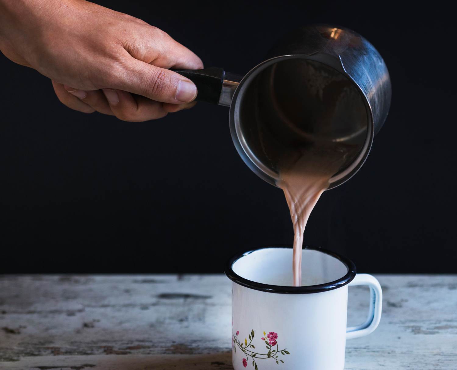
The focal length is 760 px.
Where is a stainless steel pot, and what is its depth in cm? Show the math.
Position in the image: (303, 97)
Opposite edges: (197, 99), (389, 83)
Size in the image = √((389 - 197)² + (99 - 83)²) = 193 px
Actual size ≈ 13.2 cm
Distance = focal length · actual size / size in the image = 760 · 13.2 / 193 = 52.0 cm
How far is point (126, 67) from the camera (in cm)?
49.1
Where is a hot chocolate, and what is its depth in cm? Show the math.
Position in the image: (308, 187)
Opposite edges: (294, 285), (321, 143)
Size in the image = √((321 - 294)² + (285 - 143)²) = 145 px
Actual size ≈ 9.9 cm
Distance = focal length · actual size / size in the image = 760 · 9.9 / 145 = 51.9 cm
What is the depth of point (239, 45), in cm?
64.9
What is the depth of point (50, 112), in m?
0.671
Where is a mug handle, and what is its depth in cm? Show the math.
Position in the image: (373, 306)
Opposite edges: (363, 336), (372, 275)
Size in the image = √((372 - 363)² + (336 - 275)²) = 62 px
Actual size ≈ 4.0 cm
Distance = focal length · actual size / size in the image = 760 · 4.0 / 62 = 49.0 cm
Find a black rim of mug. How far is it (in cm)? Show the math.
Position in the image: (291, 288)
Opposite edges: (225, 274), (354, 275)
Size in the image = √((354 - 225)² + (275 - 274)²) = 129 px
Actual size ≈ 7.8 cm
Distance = focal length · actual size / size in the image = 760 · 7.8 / 129 = 46.0 cm
